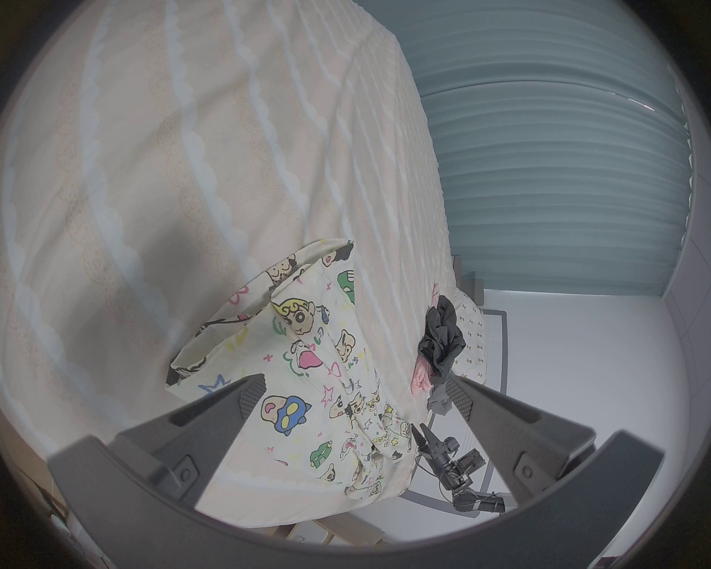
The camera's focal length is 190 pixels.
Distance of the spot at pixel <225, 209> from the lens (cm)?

13 centimeters

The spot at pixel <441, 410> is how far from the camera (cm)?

89 centimeters

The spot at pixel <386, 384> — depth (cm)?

38 centimeters

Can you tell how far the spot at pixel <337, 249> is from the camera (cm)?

21 centimeters

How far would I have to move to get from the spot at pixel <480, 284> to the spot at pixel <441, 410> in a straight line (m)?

1.26 meters

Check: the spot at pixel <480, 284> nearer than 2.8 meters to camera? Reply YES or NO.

YES

